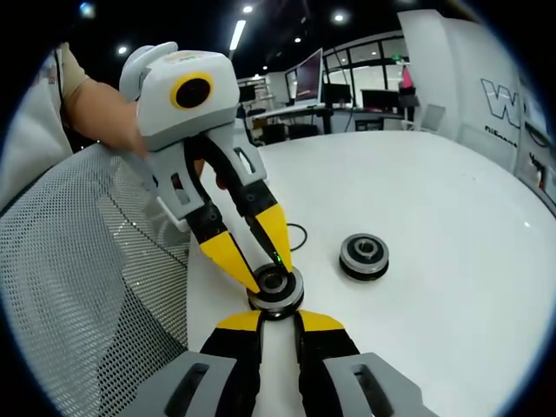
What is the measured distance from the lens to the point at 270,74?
3933mm

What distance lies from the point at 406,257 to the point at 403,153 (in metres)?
0.380

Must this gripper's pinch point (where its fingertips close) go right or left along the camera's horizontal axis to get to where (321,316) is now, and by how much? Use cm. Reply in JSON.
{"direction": "right", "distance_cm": 1.9}

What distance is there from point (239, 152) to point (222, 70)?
0.216 ft

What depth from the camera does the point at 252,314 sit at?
97mm

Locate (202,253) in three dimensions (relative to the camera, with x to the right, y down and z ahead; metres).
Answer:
(-0.086, 0.037, 0.189)

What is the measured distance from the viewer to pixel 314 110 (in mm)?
606

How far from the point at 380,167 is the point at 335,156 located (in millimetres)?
107

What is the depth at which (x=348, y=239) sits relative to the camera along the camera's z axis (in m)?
0.150

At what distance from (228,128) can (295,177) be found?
19.3 centimetres

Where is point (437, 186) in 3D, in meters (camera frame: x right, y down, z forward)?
(0.281, -0.060, 0.236)

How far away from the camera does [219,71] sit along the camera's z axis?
8.3 cm

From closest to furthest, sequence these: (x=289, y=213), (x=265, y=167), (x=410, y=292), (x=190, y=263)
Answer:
(x=410, y=292)
(x=190, y=263)
(x=289, y=213)
(x=265, y=167)

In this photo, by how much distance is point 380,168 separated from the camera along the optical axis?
1.013 ft

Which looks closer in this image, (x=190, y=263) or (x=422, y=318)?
(x=422, y=318)

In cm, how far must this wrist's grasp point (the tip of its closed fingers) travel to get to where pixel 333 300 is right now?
3.6

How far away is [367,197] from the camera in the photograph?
0.766ft

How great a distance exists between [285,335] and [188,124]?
16.0cm

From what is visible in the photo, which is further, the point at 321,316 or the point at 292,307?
the point at 292,307

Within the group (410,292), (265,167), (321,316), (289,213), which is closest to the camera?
(321,316)

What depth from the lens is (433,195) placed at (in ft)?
0.713

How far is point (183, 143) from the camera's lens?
4.54 inches

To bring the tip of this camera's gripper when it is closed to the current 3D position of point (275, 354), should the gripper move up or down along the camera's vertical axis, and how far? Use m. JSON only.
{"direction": "down", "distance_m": 0.028}

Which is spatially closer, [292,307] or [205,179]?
[292,307]

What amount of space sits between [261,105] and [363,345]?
4594mm

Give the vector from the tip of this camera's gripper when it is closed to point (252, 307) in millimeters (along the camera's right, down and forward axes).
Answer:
(-25, 4, 0)

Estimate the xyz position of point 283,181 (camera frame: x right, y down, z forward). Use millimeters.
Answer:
(5, -66, 307)
